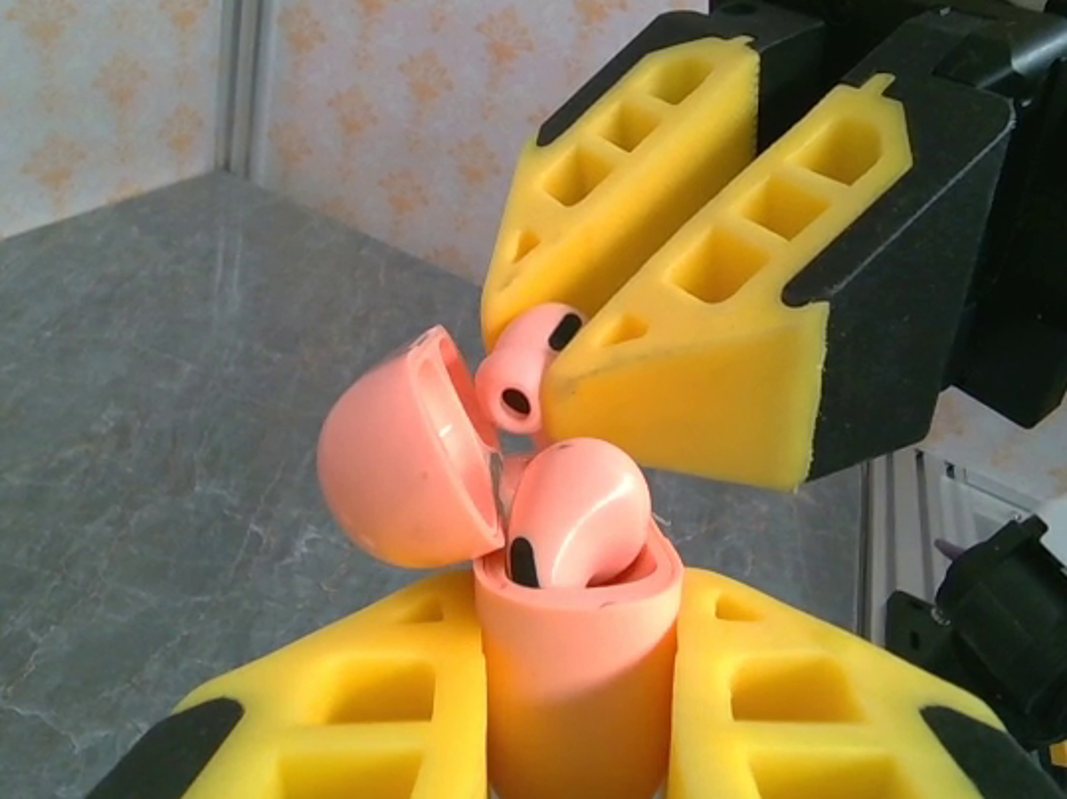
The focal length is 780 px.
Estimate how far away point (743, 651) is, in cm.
6.9
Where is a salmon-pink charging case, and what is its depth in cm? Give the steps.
Pixel: (410, 465)
Edge pixels: (370, 372), (453, 563)
Size in pixels = sqrt((453 - 370)^2 + (563 - 372)^2) = 208 px
True size: about 1.9 cm
Depth = focal length * true size / size in pixels = 780 * 1.9 / 208 = 7.1 cm
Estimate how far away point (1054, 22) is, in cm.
10.7
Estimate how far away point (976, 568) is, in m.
0.404
